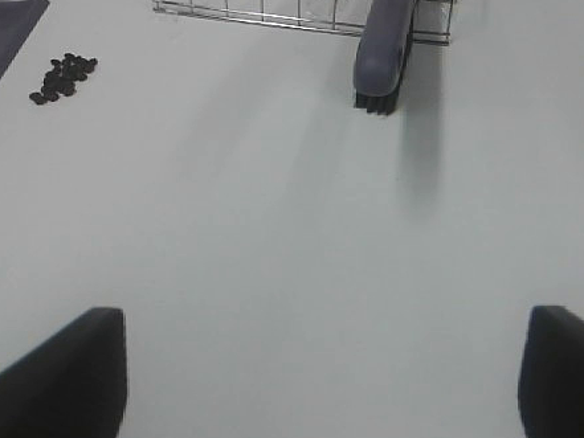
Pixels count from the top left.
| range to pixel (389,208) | 19.0 in. |
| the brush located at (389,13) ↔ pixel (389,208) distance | 5.5 in. |
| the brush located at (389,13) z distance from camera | 17.2 in. |
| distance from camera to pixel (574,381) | 3.9 in. |
